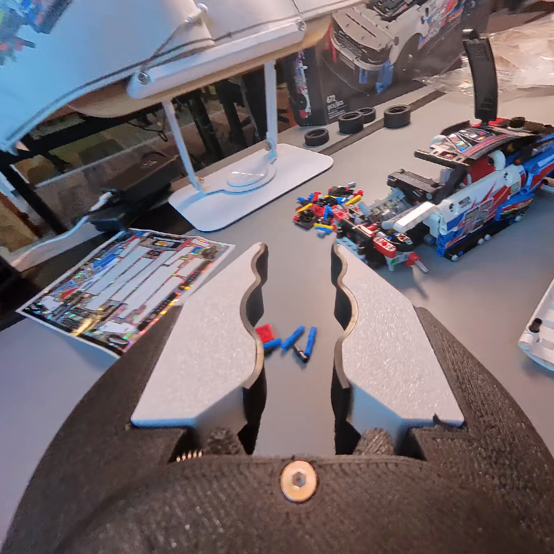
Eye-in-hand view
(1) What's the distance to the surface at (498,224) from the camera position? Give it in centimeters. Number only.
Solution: 25.6
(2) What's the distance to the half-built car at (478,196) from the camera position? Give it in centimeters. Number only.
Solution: 23.7
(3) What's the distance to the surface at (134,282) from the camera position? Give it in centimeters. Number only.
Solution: 34.1
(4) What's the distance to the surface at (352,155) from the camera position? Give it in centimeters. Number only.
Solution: 44.7
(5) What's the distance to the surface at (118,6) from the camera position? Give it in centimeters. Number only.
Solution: 27.0
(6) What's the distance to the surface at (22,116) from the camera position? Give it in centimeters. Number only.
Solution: 28.7
